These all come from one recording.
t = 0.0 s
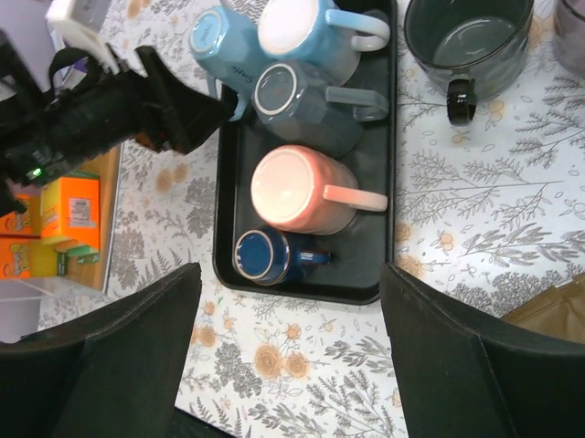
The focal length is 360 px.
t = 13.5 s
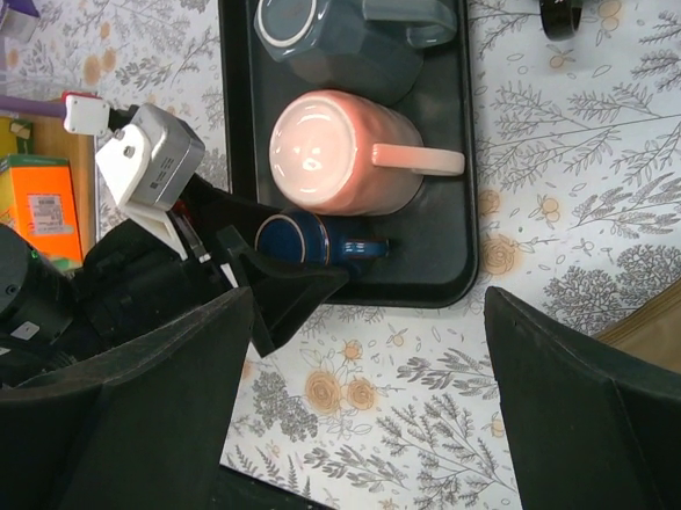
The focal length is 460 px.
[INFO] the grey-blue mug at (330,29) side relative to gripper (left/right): left
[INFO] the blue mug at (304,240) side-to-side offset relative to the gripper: left: 2 in
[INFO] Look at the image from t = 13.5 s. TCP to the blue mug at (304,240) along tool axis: 5 in
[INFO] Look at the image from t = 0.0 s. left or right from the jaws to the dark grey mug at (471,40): right
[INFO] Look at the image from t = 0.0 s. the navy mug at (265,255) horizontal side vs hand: left
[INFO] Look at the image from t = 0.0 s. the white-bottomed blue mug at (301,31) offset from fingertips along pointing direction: 11 in
